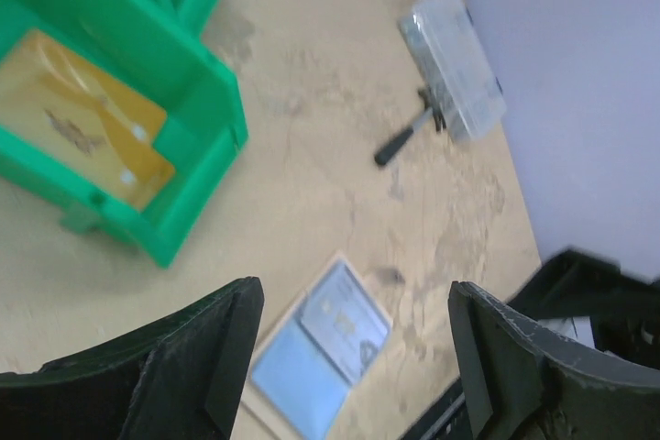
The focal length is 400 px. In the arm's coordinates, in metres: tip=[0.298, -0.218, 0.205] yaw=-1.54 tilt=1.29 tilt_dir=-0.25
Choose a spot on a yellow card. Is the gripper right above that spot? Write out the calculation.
Yellow card: pixel (73, 124)
Where the gripper would land: (178, 320)
Gap right in the image ≈ -0.087 m
Gap up in the image ≈ 0.116 m
Image right, in the arm's axes = (cos(yaw), sin(yaw)) = (cos(-1.54), sin(-1.54)) = (0.031, -1.000)
Image up, in the arm's axes = (-sin(yaw), cos(yaw)) = (1.000, 0.031)
Move = gap right × image right + gap up × image up = -0.087 × (0.031, -1.000) + 0.116 × (1.000, 0.031) = (0.113, 0.091) m
New position = tip + move = (0.298, -0.218) + (0.113, 0.091) = (0.411, -0.127) m
Distance to move = √(0.113² + 0.091²) = 0.145 m
Lined up (within 0.02 m)? 0.145 ≥ 0.02, so no
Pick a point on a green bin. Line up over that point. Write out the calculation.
Green bin: pixel (196, 137)
Where the gripper would land: (178, 320)
Gap right in the image ≈ -0.012 m (measured in the arm's xy plane; from this camera angle, the point appears right of the landing spot)
Gap up in the image ≈ 0.138 m
Image right, in the arm's axes = (cos(yaw), sin(yaw)) = (cos(-1.54), sin(-1.54)) = (0.031, -1.000)
Image up, in the arm's axes = (-sin(yaw), cos(yaw)) = (1.000, 0.031)
Move = gap right × image right + gap up × image up = -0.012 × (0.031, -1.000) + 0.138 × (1.000, 0.031) = (0.138, 0.016) m
New position = tip + move = (0.298, -0.218) + (0.138, 0.016) = (0.436, -0.202) m
Distance to move = √(0.138² + 0.016²) = 0.139 m
Lined up already (within 0.02 m)? 0.139 ≥ 0.02, so no
